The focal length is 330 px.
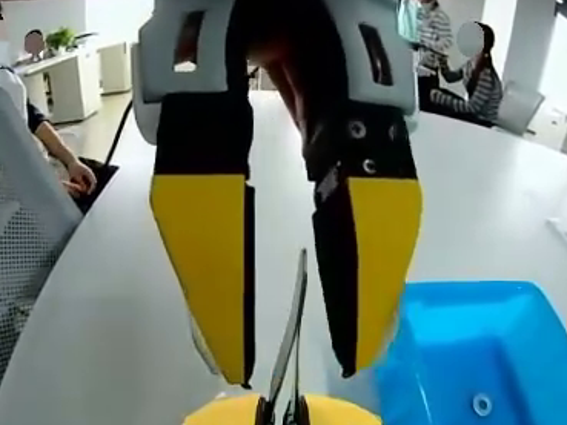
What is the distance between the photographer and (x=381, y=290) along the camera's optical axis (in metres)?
0.07

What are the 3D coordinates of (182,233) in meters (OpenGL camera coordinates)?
(-0.022, -0.004, -0.068)

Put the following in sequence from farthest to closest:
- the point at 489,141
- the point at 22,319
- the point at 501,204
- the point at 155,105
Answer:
1. the point at 489,141
2. the point at 501,204
3. the point at 22,319
4. the point at 155,105

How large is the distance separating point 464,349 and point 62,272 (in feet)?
0.98

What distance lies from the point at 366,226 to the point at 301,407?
64 millimetres

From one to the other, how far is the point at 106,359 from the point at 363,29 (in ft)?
0.67

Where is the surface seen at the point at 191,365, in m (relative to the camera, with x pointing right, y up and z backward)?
(-0.052, -0.085, -0.162)

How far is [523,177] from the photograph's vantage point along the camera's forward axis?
1.571 feet

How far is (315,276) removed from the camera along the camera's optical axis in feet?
0.76

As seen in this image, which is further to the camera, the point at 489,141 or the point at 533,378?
the point at 489,141

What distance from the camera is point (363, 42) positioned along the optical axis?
0.09 meters

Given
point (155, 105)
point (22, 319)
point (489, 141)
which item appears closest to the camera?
point (155, 105)

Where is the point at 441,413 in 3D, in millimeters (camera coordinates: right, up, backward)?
(91, -111, -142)

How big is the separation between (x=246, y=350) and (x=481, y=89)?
211.9cm

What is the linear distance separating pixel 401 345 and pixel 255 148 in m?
0.33

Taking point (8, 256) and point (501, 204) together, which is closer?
point (8, 256)

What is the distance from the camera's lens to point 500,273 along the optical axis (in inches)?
9.90

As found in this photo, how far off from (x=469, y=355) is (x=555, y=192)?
50.2 centimetres

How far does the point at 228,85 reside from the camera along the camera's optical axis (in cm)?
7.4

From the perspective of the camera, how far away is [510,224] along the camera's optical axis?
329mm

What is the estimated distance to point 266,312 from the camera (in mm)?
201

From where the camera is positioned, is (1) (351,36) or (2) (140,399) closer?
(1) (351,36)

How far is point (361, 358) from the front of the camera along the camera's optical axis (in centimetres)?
7.5
